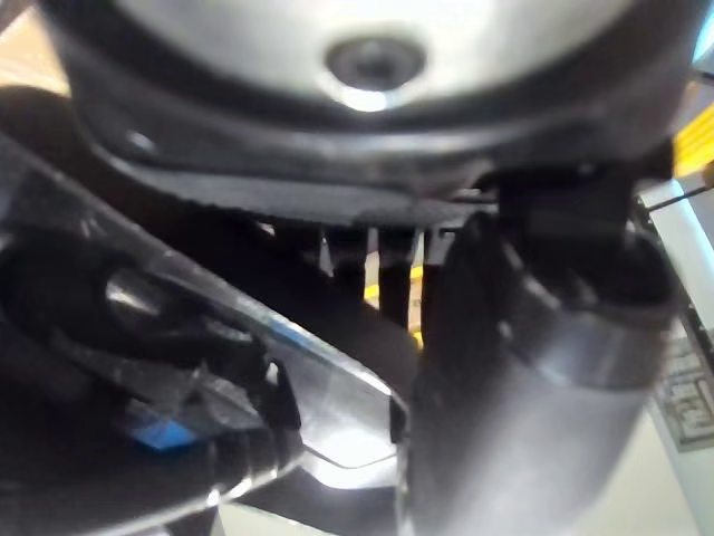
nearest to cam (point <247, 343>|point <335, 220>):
point <335, 220>
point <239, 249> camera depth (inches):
3.9
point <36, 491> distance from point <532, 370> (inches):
5.1
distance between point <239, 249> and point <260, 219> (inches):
0.4
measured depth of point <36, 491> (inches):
3.5
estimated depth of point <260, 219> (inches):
4.0
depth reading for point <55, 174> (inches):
3.1
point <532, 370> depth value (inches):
1.7
